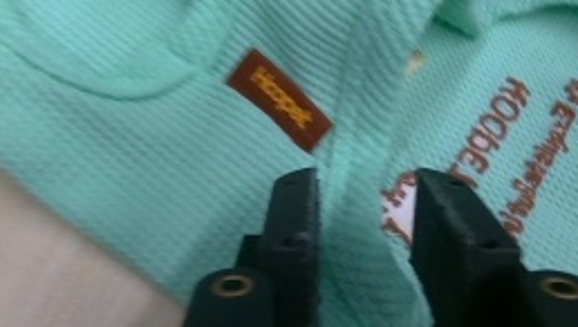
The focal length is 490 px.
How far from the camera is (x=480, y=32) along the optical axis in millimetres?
147

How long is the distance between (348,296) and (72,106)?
7.5 cm

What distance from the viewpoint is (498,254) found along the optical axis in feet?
0.231

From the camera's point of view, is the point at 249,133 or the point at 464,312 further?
the point at 249,133

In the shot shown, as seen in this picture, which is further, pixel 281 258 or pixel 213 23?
pixel 213 23

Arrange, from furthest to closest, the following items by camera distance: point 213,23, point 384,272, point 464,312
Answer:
point 213,23, point 384,272, point 464,312

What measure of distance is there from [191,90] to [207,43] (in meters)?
0.014

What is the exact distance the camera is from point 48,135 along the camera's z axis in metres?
0.110

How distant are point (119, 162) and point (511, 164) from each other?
0.099 metres

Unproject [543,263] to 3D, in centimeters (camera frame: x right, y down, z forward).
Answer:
(6.2, 2.4, 11.2)

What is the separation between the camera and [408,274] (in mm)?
105

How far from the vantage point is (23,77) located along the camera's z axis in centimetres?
11.6

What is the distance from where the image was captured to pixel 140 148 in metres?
0.111

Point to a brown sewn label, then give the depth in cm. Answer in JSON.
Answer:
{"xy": [281, 115], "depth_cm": 11.7}

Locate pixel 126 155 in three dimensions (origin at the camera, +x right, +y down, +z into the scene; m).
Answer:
(-0.036, -0.002, 0.110)

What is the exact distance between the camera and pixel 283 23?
0.401ft

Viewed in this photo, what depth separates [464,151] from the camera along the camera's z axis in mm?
128
